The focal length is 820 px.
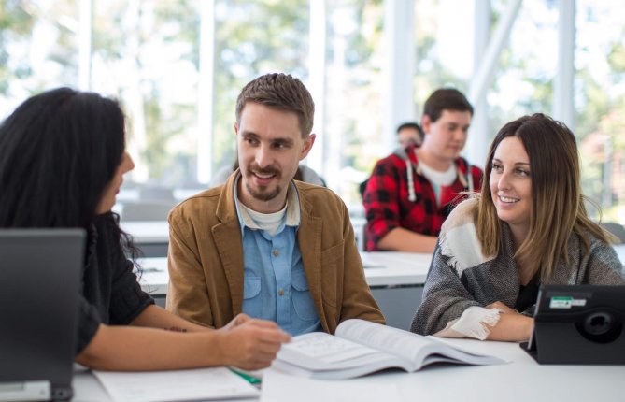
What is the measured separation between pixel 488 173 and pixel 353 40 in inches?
235

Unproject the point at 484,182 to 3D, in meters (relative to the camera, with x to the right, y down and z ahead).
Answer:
(0.50, -0.05, 2.37)

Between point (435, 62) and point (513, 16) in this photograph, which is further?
point (435, 62)

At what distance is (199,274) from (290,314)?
0.28 m

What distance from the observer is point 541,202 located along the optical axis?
7.43 ft

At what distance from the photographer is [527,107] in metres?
7.48

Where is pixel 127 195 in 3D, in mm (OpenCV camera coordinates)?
(-1708, -47, 7531)

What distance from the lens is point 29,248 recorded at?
48.9 inches

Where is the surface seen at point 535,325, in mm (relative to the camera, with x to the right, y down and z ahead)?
(494, 276, 1804)

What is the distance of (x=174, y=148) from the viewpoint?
7742 millimetres

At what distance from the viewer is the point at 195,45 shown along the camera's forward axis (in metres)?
7.59

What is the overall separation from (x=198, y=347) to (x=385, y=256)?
88.6 inches

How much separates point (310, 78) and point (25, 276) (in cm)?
691

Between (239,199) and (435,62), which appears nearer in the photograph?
(239,199)

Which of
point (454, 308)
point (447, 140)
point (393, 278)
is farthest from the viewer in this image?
point (447, 140)

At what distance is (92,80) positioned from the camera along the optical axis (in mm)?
7156

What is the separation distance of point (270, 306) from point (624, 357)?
36.9 inches

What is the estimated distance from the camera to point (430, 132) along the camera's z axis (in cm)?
423

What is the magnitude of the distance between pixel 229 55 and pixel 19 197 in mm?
6402

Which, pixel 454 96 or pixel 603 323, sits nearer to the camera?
pixel 603 323

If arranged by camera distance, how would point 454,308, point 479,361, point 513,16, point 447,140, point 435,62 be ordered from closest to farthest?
1. point 479,361
2. point 454,308
3. point 447,140
4. point 513,16
5. point 435,62

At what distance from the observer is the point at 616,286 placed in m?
1.79

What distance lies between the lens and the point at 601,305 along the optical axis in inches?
70.6
